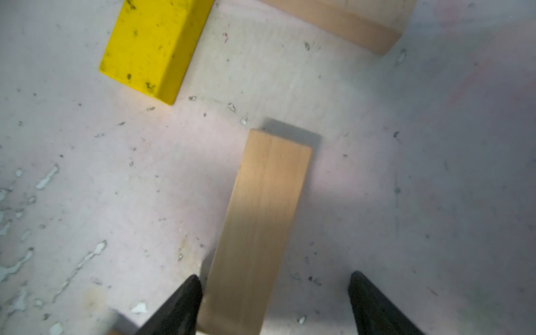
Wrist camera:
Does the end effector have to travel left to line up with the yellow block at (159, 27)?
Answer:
Yep.
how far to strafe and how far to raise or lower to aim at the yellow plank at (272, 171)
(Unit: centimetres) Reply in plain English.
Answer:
Move 0cm right and 5cm up.
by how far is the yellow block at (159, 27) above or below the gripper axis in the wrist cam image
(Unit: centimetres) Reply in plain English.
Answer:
Shift 11cm up to line up.
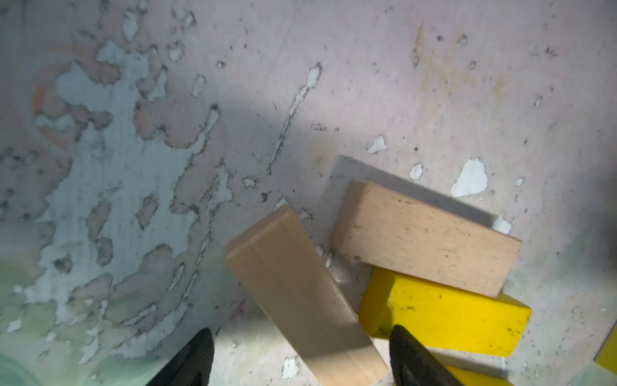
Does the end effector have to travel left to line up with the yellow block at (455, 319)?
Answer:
Nope.
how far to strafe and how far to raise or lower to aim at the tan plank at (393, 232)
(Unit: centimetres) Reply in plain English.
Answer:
Move 4cm right and 4cm up.
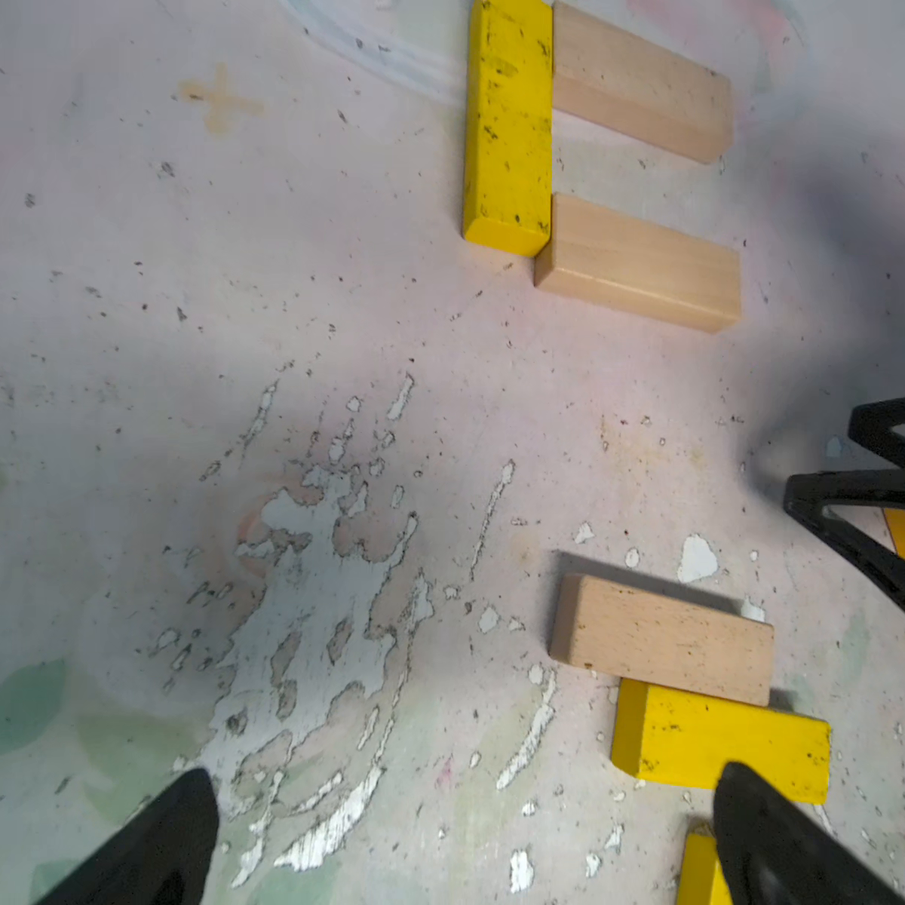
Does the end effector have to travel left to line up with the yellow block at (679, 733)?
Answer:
Nope.
